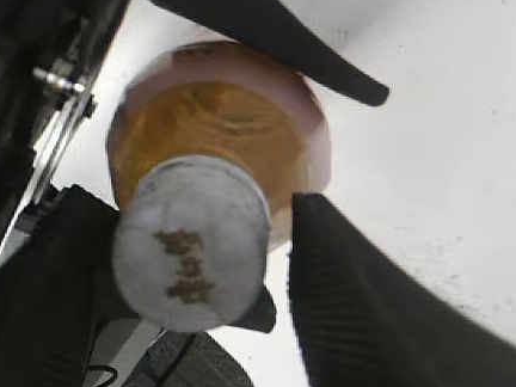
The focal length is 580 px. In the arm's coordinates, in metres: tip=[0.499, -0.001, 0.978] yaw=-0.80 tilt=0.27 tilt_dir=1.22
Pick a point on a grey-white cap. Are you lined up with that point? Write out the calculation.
Grey-white cap: at (194, 225)
Spot straight below the gripper: (193, 242)
Gap right in the picture: about 0.001 m
Gap up in the picture: about 0.009 m
Picture right, in the arm's axes = (cos(yaw), sin(yaw)) = (cos(-0.80), sin(-0.80)) = (0.697, -0.717)
Picture up, in the arm's axes = (-sin(yaw), cos(yaw)) = (0.717, 0.697)
Move = gap right * picture right + gap up * picture up = 0.001 * (0.697, -0.717) + 0.009 * (0.717, 0.697) = (0.007, 0.006) m
Target = tip + move = (0.499, -0.001) + (0.007, 0.006) = (0.506, 0.005) m
Distance to move = sqrt(0.007^2 + 0.006^2) = 0.009 m
Lined up (within 0.02 m)? 0.009 < 0.02, so yes
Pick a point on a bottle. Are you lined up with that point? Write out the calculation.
Bottle: at (217, 134)
Spot straight below the gripper: (193, 242)
Gap right in the picture: about 0.003 m
Gap up in the picture: about 0.018 m
Picture right, in the arm's axes = (cos(yaw), sin(yaw)) = (cos(-0.80), sin(-0.80)) = (0.697, -0.717)
Picture up, in the arm's axes = (-sin(yaw), cos(yaw)) = (0.717, 0.697)
Move = gap right * picture right + gap up * picture up = 0.003 * (0.697, -0.717) + 0.018 * (0.717, 0.697) = (0.015, 0.010) m
Target = tip + move = (0.499, -0.001) + (0.015, 0.010) = (0.514, 0.009) m
Distance to move = sqrt(0.015^2 + 0.010^2) = 0.018 m
Lined up (within 0.02 m)? 0.018 < 0.02, so yes
